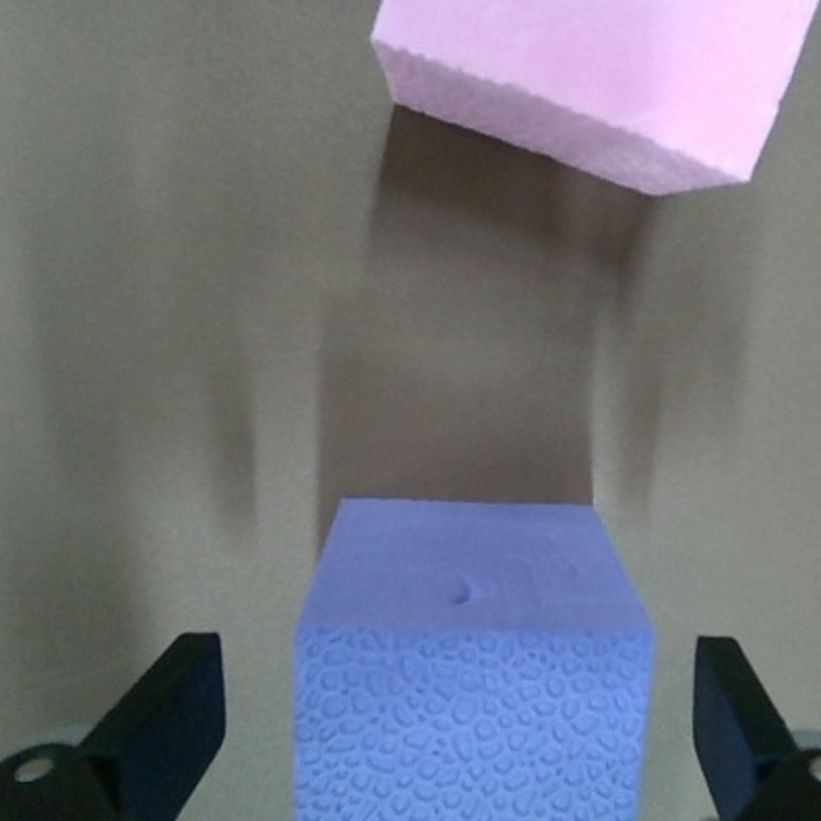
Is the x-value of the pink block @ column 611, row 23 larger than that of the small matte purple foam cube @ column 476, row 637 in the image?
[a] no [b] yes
[b] yes
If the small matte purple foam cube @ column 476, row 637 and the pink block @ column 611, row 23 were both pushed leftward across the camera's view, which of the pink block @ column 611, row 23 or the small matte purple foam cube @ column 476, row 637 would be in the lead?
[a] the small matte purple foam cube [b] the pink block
[a] the small matte purple foam cube
